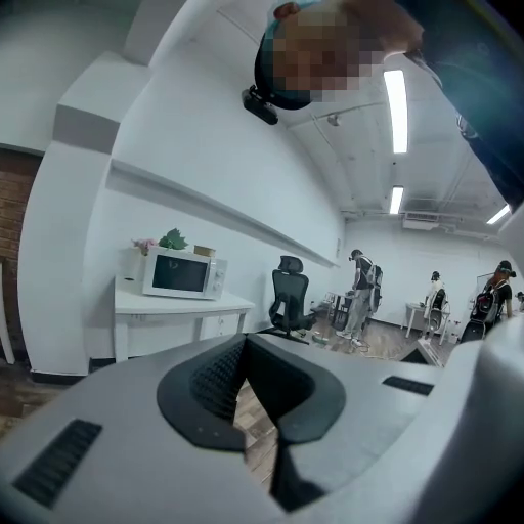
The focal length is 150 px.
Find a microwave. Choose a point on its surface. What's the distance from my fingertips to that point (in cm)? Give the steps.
Where the fingertips would meet: pixel (254, 331), depth ≈ 11.0 cm
Microwave: pixel (171, 273), depth ≈ 74.0 cm
Ahead = object depth − fingertip depth = 74.0 − 11.0 = 63.0 cm
Right of the fingertips ≈ -37.6 cm
Down from the fingertips ≈ 1.4 cm
Straight-line distance = √(ahead² + right² + down²) = √(63.0² + (-37.6)² + 1.4²) = 73.4 cm
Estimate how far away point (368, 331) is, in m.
2.778
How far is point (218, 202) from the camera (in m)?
1.243
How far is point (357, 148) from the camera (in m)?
1.932
